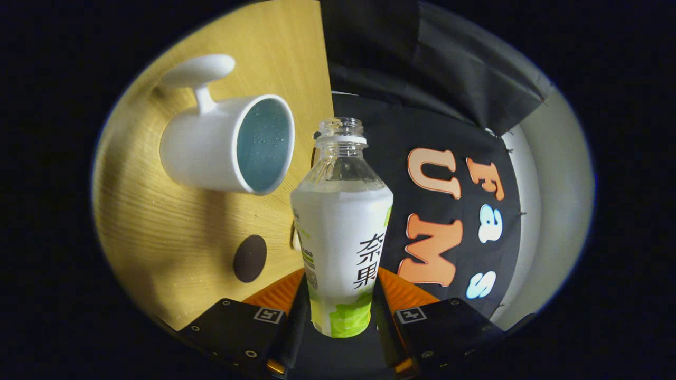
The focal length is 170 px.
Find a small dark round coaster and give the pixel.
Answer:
[250,258]

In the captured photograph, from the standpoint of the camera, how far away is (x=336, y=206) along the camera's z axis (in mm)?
76

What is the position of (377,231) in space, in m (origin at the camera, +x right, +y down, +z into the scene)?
(0.019, 0.021, 0.088)

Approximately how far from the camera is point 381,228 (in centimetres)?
8.9

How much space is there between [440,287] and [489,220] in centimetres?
45.7

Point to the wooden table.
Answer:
(158, 221)

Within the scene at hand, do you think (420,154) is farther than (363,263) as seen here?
Yes

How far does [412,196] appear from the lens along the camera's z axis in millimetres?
673

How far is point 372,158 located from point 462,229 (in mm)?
552

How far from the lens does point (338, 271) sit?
89 millimetres

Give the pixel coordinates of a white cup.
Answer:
(227, 145)

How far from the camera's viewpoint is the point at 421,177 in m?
0.697

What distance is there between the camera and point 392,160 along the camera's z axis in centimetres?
72.2

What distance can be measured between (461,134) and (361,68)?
0.703 m

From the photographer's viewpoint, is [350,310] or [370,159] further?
[370,159]

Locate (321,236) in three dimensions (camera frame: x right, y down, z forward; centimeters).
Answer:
(-1.0, 2.3, 8.3)

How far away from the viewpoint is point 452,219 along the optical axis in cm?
63.5

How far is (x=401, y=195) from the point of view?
26.58 inches

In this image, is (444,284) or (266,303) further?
(444,284)

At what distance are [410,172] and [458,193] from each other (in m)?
0.270

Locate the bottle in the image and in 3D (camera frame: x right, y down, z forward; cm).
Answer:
(340, 232), at (-0.1, 1.9, 8.0)
